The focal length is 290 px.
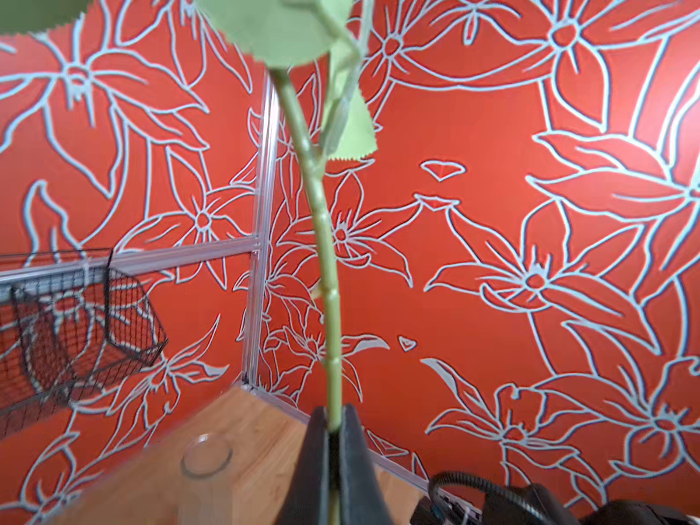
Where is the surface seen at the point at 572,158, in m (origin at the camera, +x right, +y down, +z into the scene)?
(0.375, -0.166, 0.519)

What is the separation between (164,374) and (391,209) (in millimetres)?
610

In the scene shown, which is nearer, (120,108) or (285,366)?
(120,108)

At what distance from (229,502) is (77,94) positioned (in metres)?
0.59

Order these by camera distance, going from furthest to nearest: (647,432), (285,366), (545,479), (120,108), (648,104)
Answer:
(285,366)
(545,479)
(647,432)
(648,104)
(120,108)

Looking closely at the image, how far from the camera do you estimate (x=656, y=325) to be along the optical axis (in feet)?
1.69

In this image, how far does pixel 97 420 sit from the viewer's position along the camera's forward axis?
0.53 meters

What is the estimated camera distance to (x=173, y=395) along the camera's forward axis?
2.194 ft

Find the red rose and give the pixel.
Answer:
(325, 254)

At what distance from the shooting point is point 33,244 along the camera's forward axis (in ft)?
1.25

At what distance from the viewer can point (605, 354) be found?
54.9 centimetres

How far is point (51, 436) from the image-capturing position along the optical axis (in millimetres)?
464

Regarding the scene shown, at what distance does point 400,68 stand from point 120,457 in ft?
3.07

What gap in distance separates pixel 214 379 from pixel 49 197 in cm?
55.3

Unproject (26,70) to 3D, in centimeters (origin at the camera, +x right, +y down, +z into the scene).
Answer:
(-40.8, -22.5, 33.5)

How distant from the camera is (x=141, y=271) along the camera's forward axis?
0.52 meters

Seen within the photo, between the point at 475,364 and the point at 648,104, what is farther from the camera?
the point at 475,364

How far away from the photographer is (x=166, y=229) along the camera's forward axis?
0.56 m
